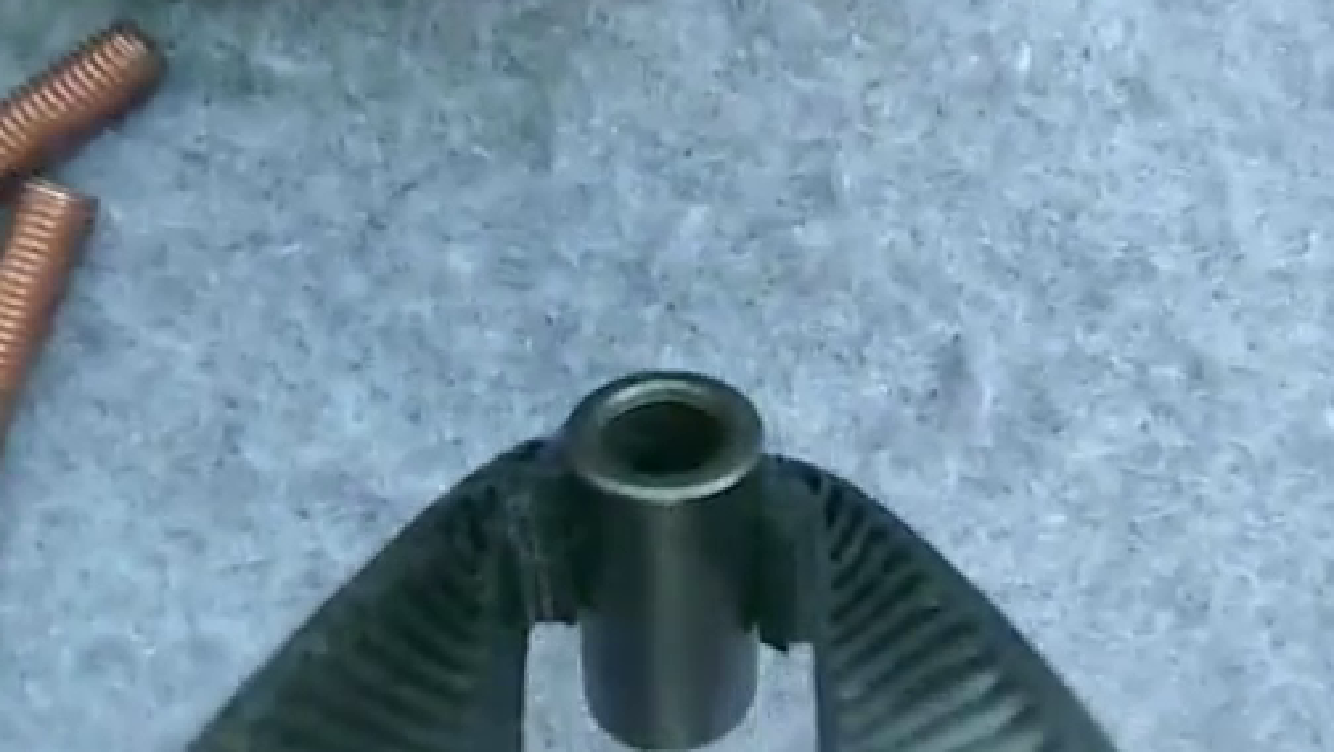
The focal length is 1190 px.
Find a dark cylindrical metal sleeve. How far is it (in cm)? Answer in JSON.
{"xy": [663, 446], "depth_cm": 11.6}
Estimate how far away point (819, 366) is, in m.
0.162
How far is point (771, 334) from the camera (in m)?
0.163
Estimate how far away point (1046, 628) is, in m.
0.160
